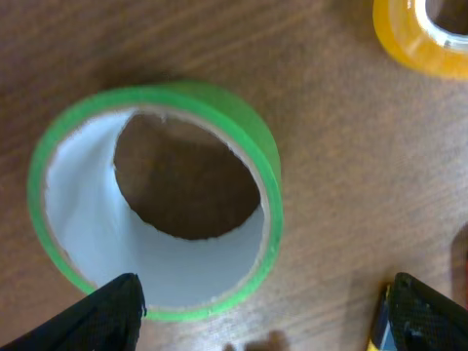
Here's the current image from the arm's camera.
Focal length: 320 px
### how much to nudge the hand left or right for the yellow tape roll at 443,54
67 mm right

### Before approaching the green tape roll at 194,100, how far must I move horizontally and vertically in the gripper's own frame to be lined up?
22 mm left, 50 mm up

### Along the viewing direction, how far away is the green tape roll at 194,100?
97 mm

